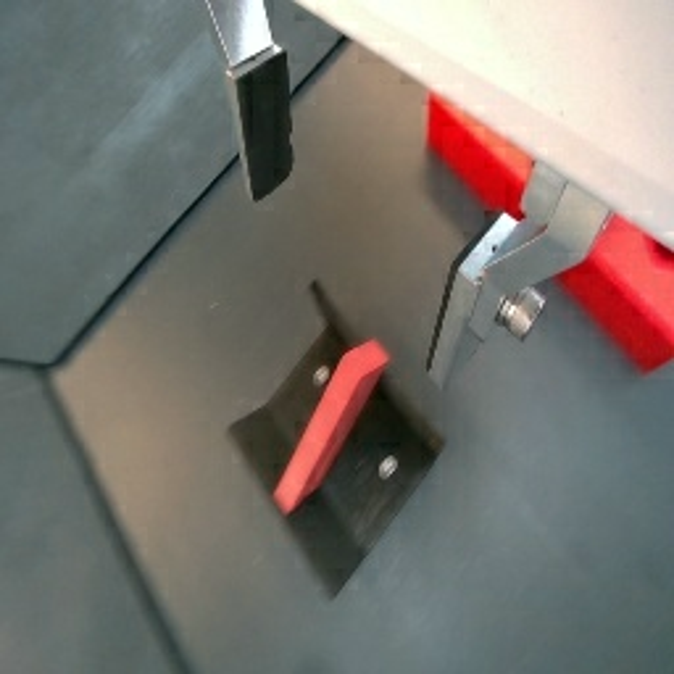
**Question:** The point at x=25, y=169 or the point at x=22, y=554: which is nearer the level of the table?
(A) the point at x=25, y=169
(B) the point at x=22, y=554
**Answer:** B

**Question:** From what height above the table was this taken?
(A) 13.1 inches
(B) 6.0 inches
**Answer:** A

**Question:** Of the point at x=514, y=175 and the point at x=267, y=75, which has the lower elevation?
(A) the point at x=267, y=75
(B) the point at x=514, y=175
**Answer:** B

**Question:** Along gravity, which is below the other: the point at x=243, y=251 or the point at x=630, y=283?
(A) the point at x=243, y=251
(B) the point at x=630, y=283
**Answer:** A

